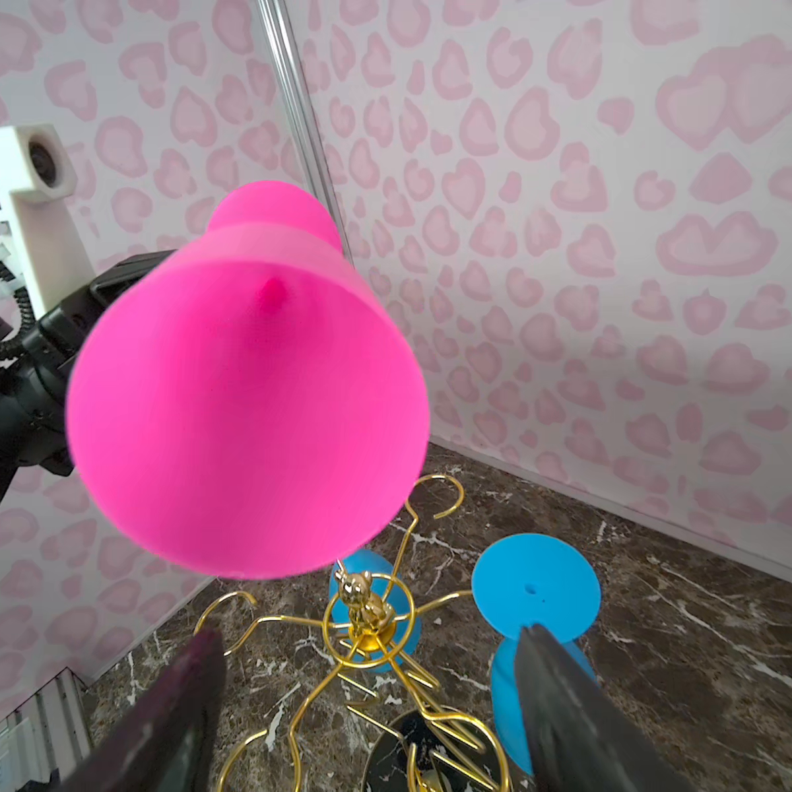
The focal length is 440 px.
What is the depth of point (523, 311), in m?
0.67
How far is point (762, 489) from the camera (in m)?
0.54
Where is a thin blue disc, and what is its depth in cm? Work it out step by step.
Pixel: (535, 584)
Edges: (472, 583), (599, 591)
Size in pixels = sqrt((599 - 472)^2 + (591 - 583)^2) = 127 px
Actual size: about 7.6 cm
Distance from the camera = focal length * actual size / size in pixels = 440 * 7.6 / 127 = 26.3 cm
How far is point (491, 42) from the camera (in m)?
0.53
